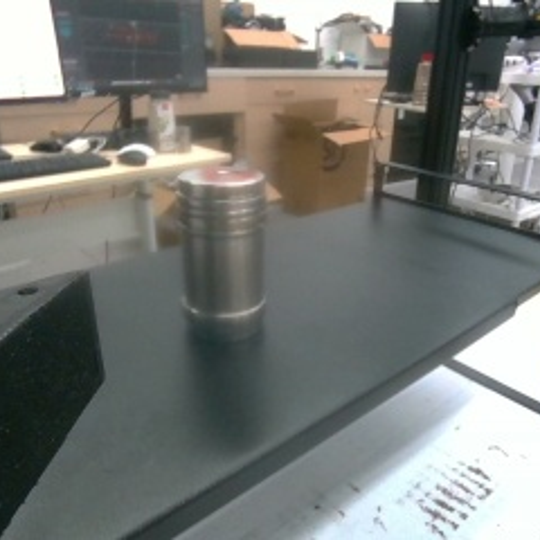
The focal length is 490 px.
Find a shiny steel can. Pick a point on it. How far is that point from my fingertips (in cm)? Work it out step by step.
Where the fingertips would meet: at (330, 303), depth ≈ 11.4 cm
Shiny steel can: at (219, 192), depth ≈ 21.1 cm
Forward = object depth − fingertip depth = 21.1 − 11.4 = 9.7 cm
Right of the fingertips ≈ -4.0 cm
Down from the fingertips ≈ -4.1 cm
Total distance = √(forward² + right² + down²) = √(9.7² + (-4.0)² + (-4.1)²) = 11.3 cm
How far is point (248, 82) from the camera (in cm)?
275.2
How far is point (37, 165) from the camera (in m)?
1.28
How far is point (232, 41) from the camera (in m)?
2.78
